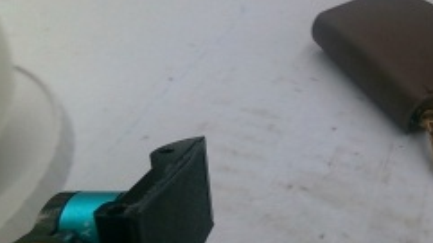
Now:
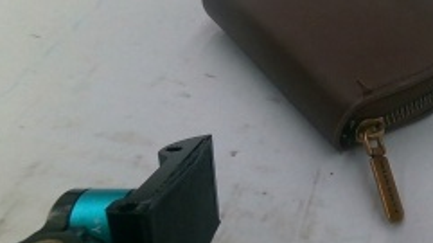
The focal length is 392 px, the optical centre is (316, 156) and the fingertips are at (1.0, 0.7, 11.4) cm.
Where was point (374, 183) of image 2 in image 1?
[431, 152]
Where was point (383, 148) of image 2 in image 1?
out of view
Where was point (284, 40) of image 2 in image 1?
[372, 56]
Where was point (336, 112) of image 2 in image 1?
[408, 103]
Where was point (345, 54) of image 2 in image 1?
[414, 68]
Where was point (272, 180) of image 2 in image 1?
[361, 147]
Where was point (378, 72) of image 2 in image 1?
out of view
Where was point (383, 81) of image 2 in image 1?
out of view
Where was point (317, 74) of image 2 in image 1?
[395, 79]
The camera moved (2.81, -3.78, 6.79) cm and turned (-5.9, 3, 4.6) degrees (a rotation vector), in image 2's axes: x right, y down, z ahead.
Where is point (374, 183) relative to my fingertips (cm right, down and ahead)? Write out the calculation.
In image 1: (431, 152)
Lens distortion: small
With the camera's turn undone = (431, 152) rotated by (5.9, -3, -4.6) degrees = (408, 103)
Parallax in y = 103 - 183 = -80 px
Pixels from centre = 103 - 156 = -53 px
Depth = (focal length * move down - pixels from centre * move ahead) / parallax = (392 * (-3.78) - (-53) * 6.79) / (-80) = (-1481.76 - (-359.87)) / (-80) = -1121.89 / (-80) = 14.0 cm
Right of the camera = (x - centre x) * depth / focal length = (374 - 316) * 14.0 / 392 = 2.1 cm
Down from the camera = (y - centre y) * depth / focal length = (183 - 156) * 14.0 / 392 = 1.0 cm
From the fingertips = (right, down, depth) - fingertips = (2.1, 1.0, 14.0) - (1.0, 0.7, 11.4) = (1.1, 0.3, 2.6) cm
If I closed now, would that point be between the fingertips? no
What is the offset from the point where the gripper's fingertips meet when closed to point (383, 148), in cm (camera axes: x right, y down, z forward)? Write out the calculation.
In image 1: out of view, so can't triangulate
Depth: about 14.1 cm
Right of the camera = (x - centre x) * depth / focal length = (383 - 316) * 14.1 / 392 = 2.4 cm
Down from the camera = (y - centre y) * depth / focal length = (148 - 156) * 14.1 / 392 = -0.3 cm
From the fingertips = (right, down, depth) - fingertips = (2.4, -0.3, 14.1) - (1.0, 0.7, 11.4) = (1.4, -1.0, 2.7) cm
If I closed now, would that point be between the fingertips? no
